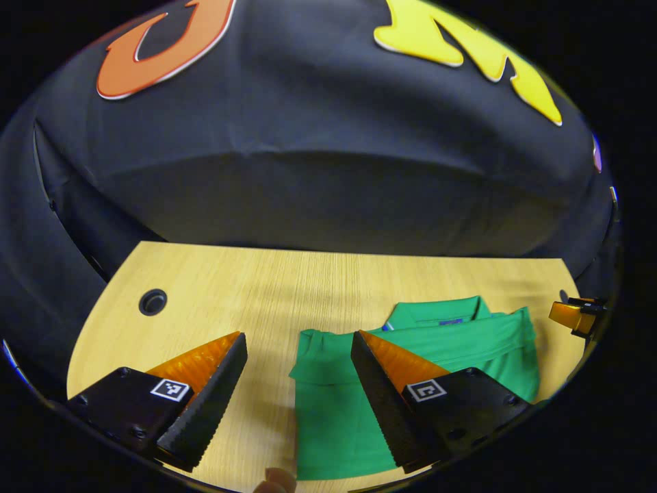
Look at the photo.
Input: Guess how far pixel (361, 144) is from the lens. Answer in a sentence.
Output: Along the camera's viewing axis, pixel (361, 144) is 207 millimetres out.
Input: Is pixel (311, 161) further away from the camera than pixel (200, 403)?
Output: yes
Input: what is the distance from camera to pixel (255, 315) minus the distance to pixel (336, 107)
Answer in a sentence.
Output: From the viewpoint, pixel (255, 315) is farther than pixel (336, 107) by approximately 72 millimetres.
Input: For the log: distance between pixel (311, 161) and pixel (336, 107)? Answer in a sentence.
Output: The distance from pixel (311, 161) to pixel (336, 107) is 73 millimetres.
